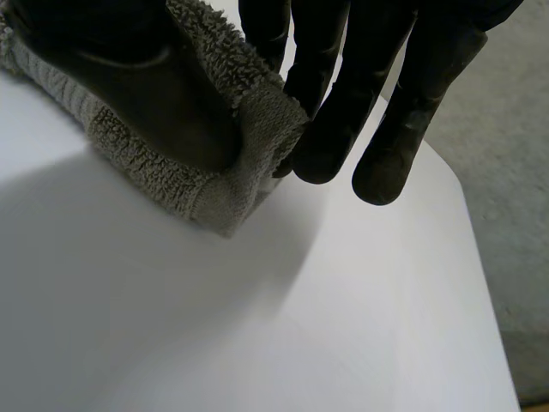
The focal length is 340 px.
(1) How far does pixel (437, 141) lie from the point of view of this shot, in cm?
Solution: 60.1
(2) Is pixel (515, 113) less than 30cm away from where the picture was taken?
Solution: Nope.
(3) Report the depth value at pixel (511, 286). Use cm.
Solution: 67.1
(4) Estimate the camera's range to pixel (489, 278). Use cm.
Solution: 68.1
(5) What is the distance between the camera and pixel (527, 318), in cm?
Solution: 69.0
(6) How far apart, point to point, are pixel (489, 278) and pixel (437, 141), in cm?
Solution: 31.3
